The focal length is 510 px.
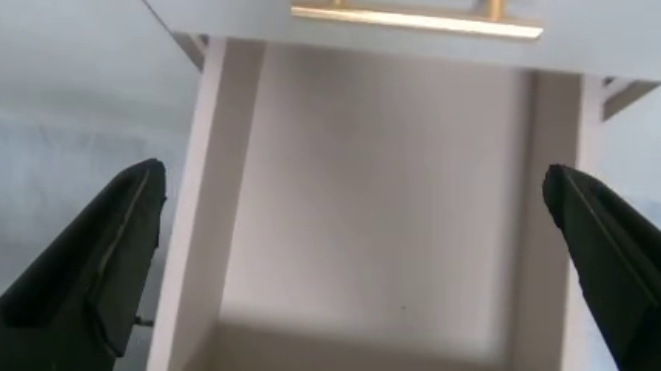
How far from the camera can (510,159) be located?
57.8cm

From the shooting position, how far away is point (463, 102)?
57.3 centimetres

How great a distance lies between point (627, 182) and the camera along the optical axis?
723 mm

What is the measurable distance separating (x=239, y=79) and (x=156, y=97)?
111mm

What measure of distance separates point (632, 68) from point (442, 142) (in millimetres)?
222

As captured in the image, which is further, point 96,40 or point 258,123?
point 258,123

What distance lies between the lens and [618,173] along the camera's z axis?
0.684 meters

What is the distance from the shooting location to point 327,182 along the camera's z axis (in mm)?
601

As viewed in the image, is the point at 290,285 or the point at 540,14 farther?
the point at 290,285

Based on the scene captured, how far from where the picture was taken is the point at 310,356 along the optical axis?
0.562 metres

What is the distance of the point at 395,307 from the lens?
22.54 inches

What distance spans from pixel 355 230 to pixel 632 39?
0.341 metres

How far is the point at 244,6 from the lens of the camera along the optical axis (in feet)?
1.170

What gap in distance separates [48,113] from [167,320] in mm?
445

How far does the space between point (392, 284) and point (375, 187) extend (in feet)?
0.375

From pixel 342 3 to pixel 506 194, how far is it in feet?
1.124

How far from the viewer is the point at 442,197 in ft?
1.914

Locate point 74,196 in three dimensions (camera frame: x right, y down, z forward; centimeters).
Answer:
(-51.8, 2.2, 100.6)

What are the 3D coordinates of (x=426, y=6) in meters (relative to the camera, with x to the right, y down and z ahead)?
(0.063, -0.118, 0.334)

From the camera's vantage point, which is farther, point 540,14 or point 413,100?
point 413,100

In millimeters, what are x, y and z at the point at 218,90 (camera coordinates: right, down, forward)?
(-105, -90, 470)
